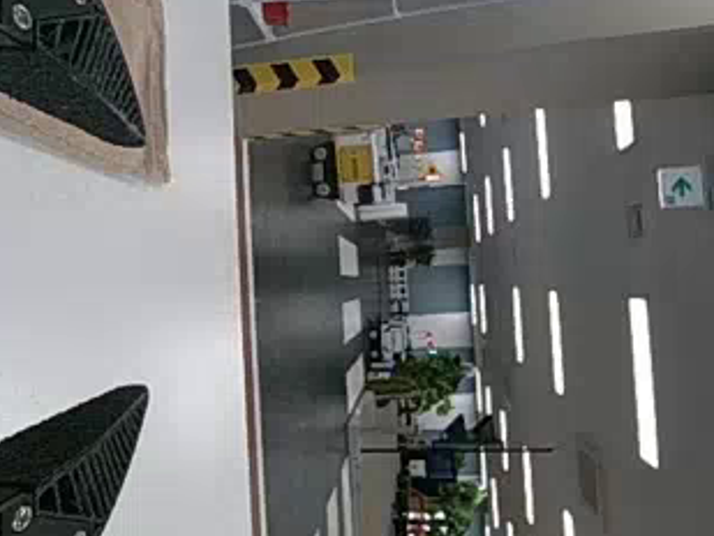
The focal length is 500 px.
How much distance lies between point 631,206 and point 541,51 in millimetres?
2233

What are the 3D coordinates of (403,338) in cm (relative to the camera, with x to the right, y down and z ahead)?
(90.0, 137.9, 990.4)

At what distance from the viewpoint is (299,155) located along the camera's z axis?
4695mm

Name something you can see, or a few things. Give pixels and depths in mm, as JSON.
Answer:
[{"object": "towel", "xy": [151, 58], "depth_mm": 430}]

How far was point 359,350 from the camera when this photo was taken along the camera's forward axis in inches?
308.31

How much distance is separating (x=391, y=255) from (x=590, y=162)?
5428 millimetres

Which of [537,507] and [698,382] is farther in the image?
[537,507]

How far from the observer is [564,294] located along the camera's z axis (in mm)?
5835

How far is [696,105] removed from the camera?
2.943 meters

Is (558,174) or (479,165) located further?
(479,165)

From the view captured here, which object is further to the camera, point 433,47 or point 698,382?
point 698,382

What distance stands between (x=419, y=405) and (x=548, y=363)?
8.598 ft

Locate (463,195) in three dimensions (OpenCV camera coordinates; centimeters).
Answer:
(209.0, -144.1, 995.4)

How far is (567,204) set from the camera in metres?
5.542

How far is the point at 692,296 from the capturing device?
3161 millimetres

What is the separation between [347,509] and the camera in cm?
574.7

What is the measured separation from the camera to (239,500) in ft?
1.928

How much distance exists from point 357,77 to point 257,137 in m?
1.158
